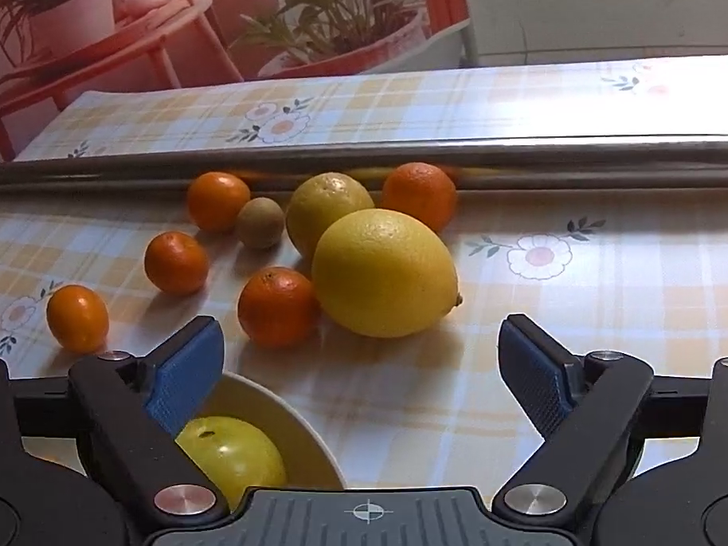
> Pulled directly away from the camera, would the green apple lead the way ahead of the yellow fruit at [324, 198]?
no
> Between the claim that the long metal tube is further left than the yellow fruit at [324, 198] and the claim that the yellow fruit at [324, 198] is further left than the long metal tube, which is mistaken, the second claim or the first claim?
the first claim
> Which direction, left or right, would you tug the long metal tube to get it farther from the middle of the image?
right
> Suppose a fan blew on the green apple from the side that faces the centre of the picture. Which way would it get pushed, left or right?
left
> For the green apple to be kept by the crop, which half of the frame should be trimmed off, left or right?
right
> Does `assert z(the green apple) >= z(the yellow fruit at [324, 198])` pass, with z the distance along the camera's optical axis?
no
